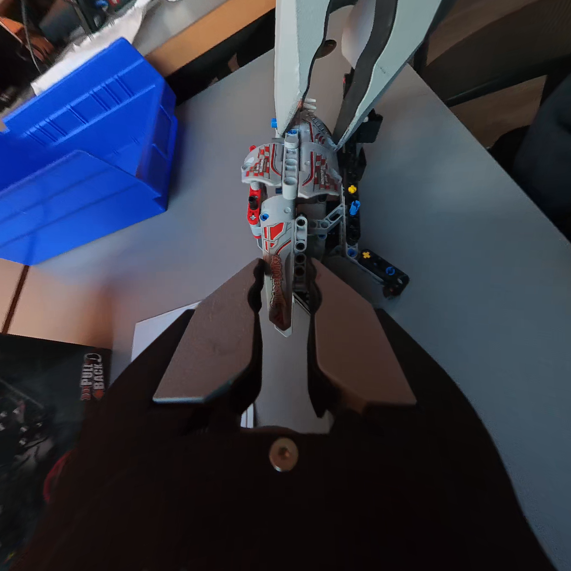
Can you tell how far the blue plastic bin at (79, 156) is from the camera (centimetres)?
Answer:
21.9
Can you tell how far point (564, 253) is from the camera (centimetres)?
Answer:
14.7
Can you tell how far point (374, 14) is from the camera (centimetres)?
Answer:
12.9
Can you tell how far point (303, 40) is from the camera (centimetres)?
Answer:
11.0
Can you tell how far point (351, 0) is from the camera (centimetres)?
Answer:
34.3
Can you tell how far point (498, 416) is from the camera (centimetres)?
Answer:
13.1
